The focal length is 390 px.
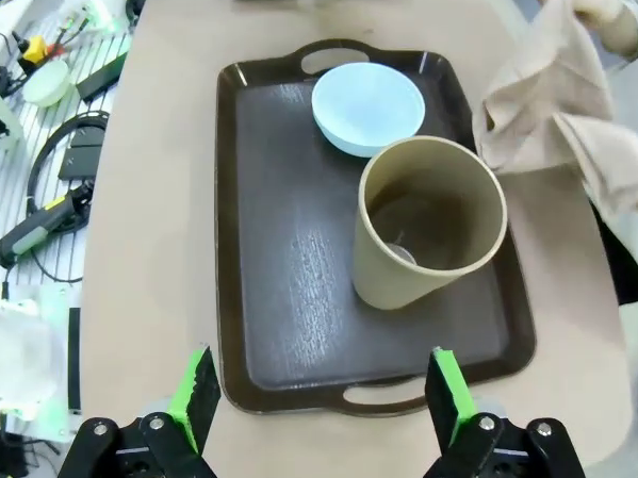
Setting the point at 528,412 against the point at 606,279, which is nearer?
the point at 528,412

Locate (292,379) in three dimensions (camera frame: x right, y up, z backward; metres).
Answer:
(-0.023, -0.124, -0.325)

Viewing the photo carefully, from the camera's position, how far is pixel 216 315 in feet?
1.047

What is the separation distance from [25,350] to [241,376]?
33.0cm

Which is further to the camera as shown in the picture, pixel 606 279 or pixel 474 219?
pixel 606 279

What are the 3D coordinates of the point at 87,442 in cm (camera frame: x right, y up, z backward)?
(-5.8, -5.1, -7.5)

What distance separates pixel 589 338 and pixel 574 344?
2.3cm

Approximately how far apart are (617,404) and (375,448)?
0.914ft

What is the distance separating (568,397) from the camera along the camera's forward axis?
0.312 metres

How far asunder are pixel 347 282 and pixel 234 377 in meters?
0.133

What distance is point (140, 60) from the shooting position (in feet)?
1.568

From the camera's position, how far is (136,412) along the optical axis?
1.027 feet

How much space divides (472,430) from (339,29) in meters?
0.528

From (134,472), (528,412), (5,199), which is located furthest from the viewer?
(5,199)

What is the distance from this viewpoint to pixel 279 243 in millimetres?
369

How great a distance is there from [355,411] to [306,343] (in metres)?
0.077

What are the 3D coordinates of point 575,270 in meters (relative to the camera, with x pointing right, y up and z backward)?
(0.282, -0.033, -0.359)

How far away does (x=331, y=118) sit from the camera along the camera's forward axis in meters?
0.363

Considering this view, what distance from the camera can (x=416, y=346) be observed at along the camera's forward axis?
334 millimetres

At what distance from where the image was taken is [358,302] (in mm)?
348

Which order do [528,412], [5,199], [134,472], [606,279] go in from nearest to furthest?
[134,472]
[528,412]
[606,279]
[5,199]

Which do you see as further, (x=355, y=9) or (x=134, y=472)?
(x=355, y=9)

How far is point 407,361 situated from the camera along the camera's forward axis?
33.0 centimetres
